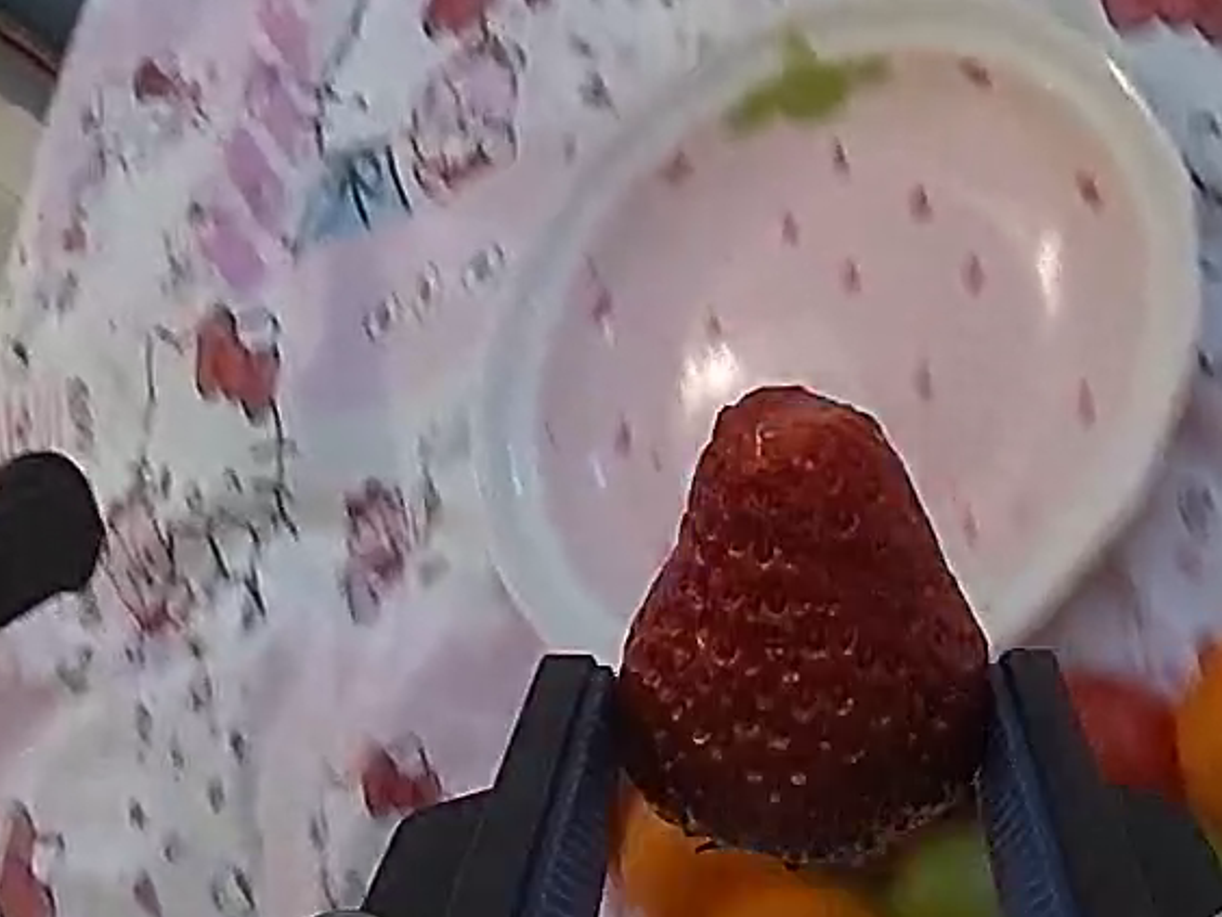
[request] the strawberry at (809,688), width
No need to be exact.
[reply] approximately 3 centimetres
